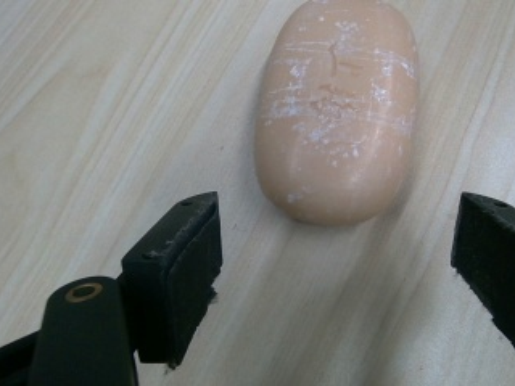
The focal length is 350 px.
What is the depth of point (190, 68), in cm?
15.5
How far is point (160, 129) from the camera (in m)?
0.150
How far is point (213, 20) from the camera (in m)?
0.160
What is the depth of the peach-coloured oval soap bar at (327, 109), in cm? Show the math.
Physical size: about 5.5 cm
Edge pixels: (261, 100), (414, 121)
Size in the image = sqrt((414 - 261)^2 + (121 - 100)^2) = 154 px
Depth = focal length * physical size / size in the image = 350 * 5.5 / 154 = 12.5 cm
